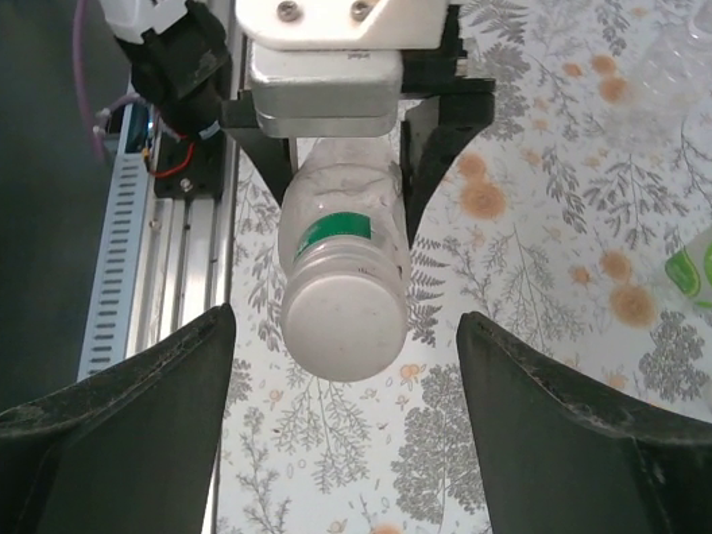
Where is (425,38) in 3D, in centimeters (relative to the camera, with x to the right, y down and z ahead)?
(1.8, -6.0, 13.8)

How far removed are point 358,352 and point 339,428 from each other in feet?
1.020

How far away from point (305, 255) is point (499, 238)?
1.257 feet

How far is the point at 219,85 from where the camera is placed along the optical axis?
0.563 meters

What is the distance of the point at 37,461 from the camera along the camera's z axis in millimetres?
57

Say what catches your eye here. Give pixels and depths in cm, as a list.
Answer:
- cap [347, 324]: 16.3 cm

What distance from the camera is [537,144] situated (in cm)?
57.3

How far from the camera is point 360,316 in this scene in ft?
0.534

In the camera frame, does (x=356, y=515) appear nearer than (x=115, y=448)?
No

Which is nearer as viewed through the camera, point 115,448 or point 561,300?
point 115,448

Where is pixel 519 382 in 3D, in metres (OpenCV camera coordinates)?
(0.030, 0.021, 0.096)

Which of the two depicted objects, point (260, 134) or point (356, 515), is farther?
point (356, 515)

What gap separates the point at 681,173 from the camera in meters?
0.558

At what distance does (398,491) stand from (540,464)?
0.381 m

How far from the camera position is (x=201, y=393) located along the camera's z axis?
0.117 metres

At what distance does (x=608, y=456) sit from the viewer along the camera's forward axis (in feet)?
0.209

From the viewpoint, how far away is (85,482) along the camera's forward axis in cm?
6.7

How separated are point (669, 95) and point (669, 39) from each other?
0.167ft
